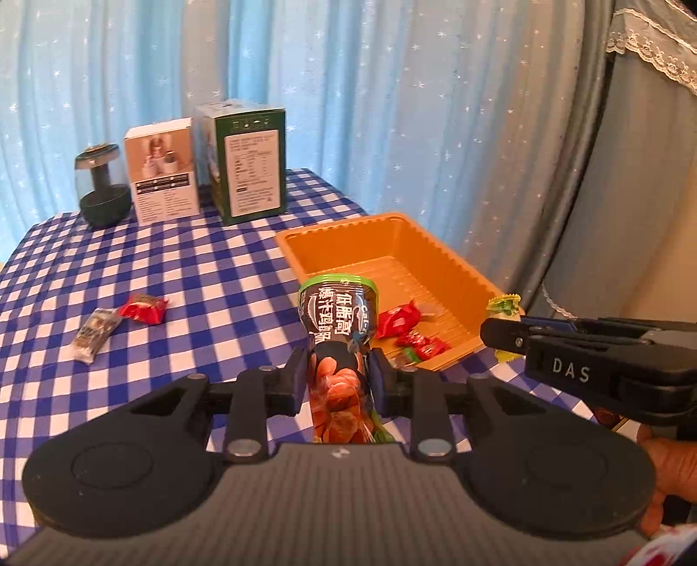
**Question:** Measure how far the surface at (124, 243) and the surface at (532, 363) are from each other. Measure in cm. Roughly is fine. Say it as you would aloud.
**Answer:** sixty-two centimetres

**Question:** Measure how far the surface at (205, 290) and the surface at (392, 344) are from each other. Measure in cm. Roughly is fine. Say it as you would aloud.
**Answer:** twenty-six centimetres

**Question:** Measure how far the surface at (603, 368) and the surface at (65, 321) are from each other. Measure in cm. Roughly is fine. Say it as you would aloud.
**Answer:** fifty-five centimetres

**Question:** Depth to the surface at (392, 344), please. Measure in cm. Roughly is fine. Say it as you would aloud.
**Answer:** thirty-seven centimetres

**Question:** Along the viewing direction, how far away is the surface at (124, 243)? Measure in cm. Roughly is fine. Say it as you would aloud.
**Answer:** fifty centimetres

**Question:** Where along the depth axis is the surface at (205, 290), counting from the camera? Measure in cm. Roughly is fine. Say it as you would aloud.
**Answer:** forty-three centimetres

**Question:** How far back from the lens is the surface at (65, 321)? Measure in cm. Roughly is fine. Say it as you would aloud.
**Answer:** thirty-four centimetres

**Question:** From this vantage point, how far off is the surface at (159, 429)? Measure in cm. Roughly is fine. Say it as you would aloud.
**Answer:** six centimetres

